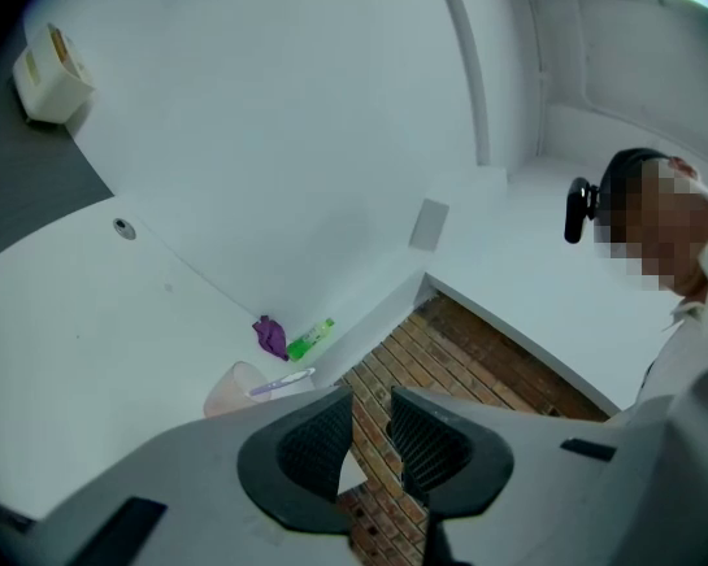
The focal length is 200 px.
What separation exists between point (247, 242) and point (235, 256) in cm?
5.4

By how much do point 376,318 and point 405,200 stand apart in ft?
1.64

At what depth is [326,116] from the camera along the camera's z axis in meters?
0.46

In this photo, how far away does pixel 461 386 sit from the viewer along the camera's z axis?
592mm

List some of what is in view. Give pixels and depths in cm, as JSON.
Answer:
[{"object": "cup", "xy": [231, 391], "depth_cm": 23.4}]

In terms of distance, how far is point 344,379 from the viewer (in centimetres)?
79.6

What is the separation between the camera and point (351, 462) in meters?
0.41

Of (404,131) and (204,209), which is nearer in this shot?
(204,209)

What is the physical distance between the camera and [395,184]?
2.287 ft

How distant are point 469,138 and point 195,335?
1.27 metres

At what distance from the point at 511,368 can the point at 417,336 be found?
1.278ft

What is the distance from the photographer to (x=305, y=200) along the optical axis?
1.848ft

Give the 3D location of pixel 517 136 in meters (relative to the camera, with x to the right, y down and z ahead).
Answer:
(0.995, -0.936, 0.828)

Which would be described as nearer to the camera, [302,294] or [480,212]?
[302,294]

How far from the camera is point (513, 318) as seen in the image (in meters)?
0.54

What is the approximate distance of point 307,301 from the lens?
0.73 m

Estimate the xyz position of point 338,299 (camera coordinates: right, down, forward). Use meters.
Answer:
(-0.065, 0.067, 0.803)

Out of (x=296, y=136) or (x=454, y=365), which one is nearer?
(x=296, y=136)
